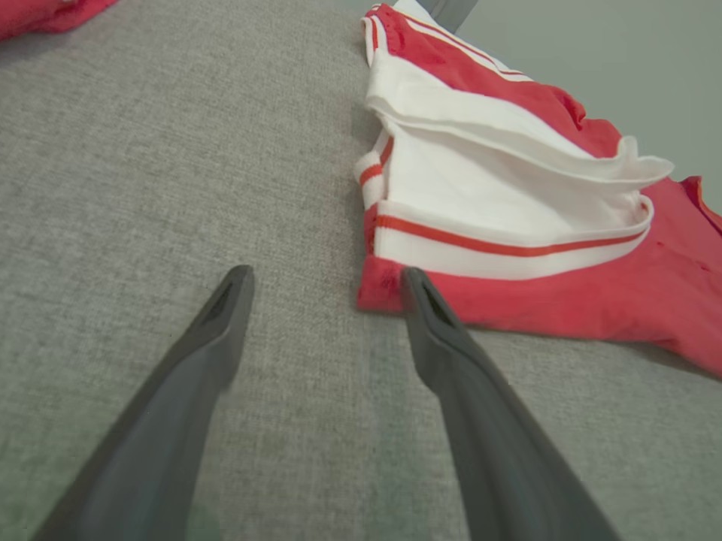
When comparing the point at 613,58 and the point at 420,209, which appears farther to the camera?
the point at 613,58

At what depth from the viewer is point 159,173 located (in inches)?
4.04

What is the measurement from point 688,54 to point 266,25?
29.45 inches

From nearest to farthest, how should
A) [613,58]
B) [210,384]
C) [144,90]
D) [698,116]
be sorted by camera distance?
[210,384], [144,90], [613,58], [698,116]

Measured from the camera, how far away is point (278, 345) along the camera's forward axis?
0.314ft

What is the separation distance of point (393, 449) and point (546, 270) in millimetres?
88

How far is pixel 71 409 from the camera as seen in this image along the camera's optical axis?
6.8 cm

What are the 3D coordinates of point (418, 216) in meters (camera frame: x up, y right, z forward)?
(0.017, 0.018, 0.117)

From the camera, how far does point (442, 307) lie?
9.4 cm

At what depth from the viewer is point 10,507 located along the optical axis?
0.058 meters

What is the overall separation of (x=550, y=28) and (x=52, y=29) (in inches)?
26.32

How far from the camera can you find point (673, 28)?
1.882 ft

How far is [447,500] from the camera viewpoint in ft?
0.326

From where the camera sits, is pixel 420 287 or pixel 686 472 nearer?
pixel 420 287

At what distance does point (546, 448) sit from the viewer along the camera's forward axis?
0.064 meters

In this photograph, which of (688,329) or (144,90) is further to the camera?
(688,329)

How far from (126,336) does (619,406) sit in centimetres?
16.9

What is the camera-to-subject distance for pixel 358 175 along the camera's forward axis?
0.416ft

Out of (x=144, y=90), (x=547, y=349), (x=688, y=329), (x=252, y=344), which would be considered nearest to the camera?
(x=252, y=344)

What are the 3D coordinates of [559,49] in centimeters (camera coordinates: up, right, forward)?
(34.8, 31.2, 59.3)

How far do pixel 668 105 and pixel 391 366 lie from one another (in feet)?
2.776

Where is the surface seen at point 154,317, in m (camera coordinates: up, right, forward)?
(-0.012, -0.050, 0.084)

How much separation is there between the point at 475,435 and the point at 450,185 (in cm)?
8.9
